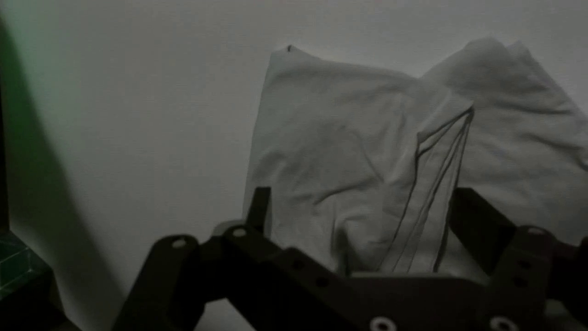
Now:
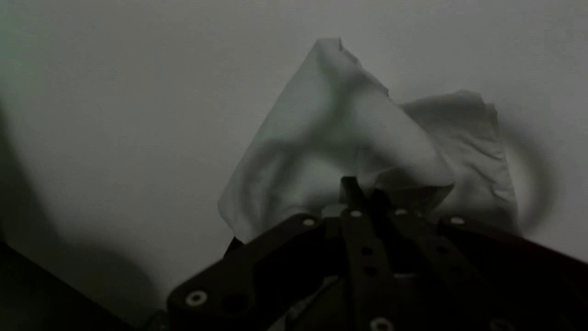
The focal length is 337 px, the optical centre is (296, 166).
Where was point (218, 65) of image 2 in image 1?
[237, 79]
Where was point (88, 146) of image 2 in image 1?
[124, 196]
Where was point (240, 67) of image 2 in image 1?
[261, 77]
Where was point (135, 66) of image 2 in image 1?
[158, 99]
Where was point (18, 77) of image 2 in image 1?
[64, 131]
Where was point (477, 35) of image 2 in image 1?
out of view
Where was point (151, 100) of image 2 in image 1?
[176, 134]
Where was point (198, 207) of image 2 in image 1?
hidden
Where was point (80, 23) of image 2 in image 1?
[108, 64]
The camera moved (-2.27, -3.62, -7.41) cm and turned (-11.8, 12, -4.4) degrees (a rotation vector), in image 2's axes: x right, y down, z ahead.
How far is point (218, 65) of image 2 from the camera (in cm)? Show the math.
Match in image 1: (237, 79)
Lens distortion: small
Corrected for the turn = (237, 79) rotated by (11.8, -12, 4.4) degrees = (163, -17)
Parallax in y = -17 - 65 = -82 px
Pixels from centre = -17 - 166 = -183 px
Depth = (focal length × move down - pixels from centre × move ahead) / parallax = (337 × (-3.62) - (-183) × (-7.41)) / (-82) = (-1219.94 - 1356.03) / (-82) = -2575.97 / (-82) = 31.4 cm
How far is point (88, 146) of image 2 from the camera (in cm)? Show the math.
Match in image 1: (124, 196)
Lens distortion: small
Corrected for the turn = (124, 196) rotated by (11.8, -12, 4.4) degrees = (21, 107)
Parallax in x = 21 - 88 = -67 px
Pixels from centre = 21 - 296 = -275 px
Depth = (focal length × move right - pixels from centre × move ahead) / parallax = (337 × (-2.27) - (-275) × (-7.41)) / (-67) = (-764.99 - 2037.75) / (-67) = -2802.74 / (-67) = 41.8 cm
